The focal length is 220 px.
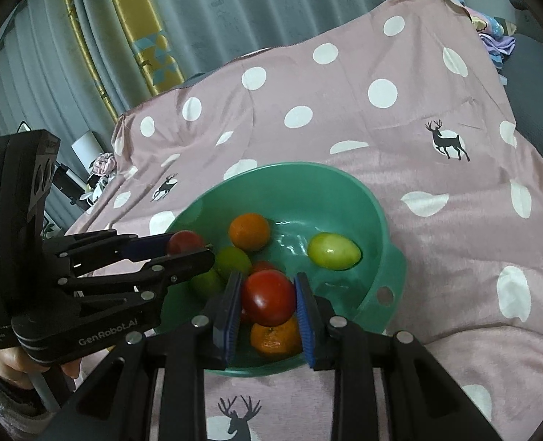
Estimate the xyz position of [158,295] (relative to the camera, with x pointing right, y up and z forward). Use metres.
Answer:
(-0.058, -0.039, 0.099)

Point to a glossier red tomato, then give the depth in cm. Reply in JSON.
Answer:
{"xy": [268, 297], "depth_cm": 10.3}

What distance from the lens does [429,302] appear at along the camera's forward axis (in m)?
0.15

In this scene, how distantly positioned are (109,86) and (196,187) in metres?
1.01

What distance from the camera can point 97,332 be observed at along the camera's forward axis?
0.06 m

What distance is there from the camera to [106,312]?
2.80 inches

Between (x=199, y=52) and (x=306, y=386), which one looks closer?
(x=306, y=386)

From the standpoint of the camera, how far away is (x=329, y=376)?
13.5cm

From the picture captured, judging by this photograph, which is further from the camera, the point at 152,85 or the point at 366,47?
the point at 152,85

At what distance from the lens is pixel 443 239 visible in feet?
0.61

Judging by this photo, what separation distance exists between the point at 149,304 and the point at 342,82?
53.5 cm

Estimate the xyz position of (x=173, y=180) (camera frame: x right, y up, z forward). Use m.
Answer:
(-0.234, 0.096, 0.490)

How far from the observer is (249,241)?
23.9 centimetres

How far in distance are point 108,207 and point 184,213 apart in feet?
1.60

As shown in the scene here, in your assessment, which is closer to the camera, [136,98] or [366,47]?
[366,47]

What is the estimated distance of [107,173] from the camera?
72.7 centimetres

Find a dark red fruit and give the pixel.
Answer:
(264, 266)

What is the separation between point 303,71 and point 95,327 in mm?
596

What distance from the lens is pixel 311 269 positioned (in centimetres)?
21.8
